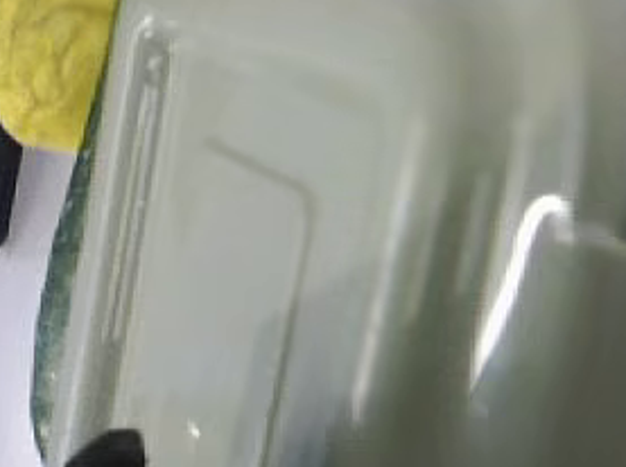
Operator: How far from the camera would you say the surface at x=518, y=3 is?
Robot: The camera is 4.4 inches from the surface at x=518, y=3.
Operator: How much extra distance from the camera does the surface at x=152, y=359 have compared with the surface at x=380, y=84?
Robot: Roughly 1.7 inches.
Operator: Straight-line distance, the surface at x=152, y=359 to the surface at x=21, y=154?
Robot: Straight line: 9.7 inches.
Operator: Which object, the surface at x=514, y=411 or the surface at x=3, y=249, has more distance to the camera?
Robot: The surface at x=3, y=249 is further.
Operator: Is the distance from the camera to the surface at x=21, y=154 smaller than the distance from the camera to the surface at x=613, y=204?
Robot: No.
